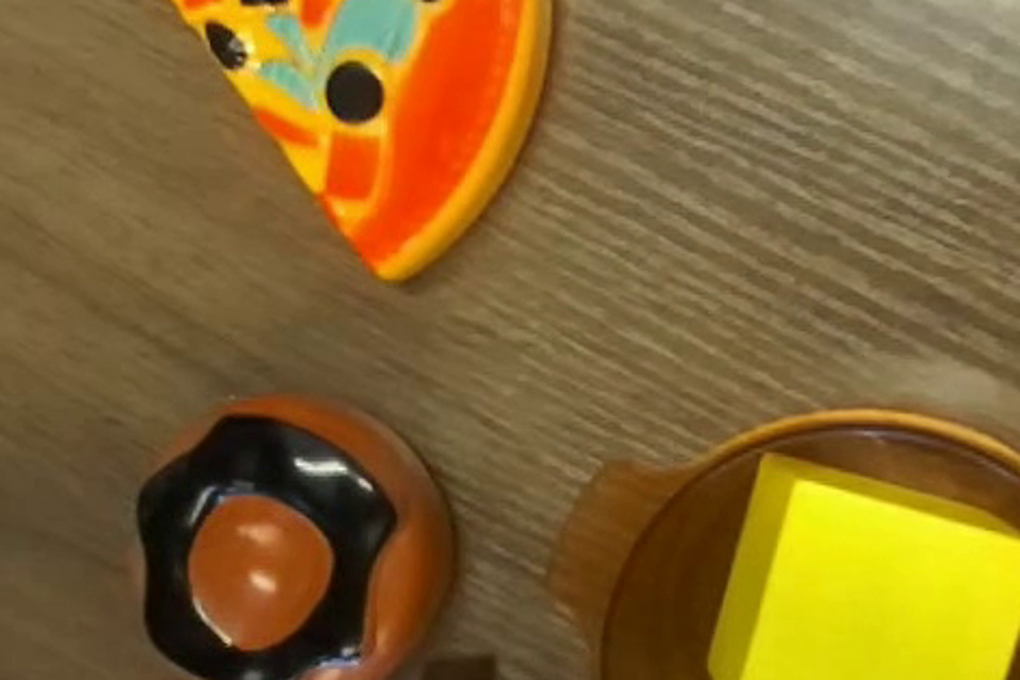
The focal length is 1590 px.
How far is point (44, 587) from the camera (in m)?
0.32
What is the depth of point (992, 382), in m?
0.27
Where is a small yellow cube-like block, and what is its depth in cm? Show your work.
Location: (886, 577)
Opposite edges: (729, 577), (1010, 661)
Apparent size = √((1010 - 729)² + (661 - 577)²) = 293 px
Real size ≈ 4.7 cm
Distance = focal length · real size / apparent size = 1590 · 4.7 / 293 = 25.5 cm
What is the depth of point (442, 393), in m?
0.29
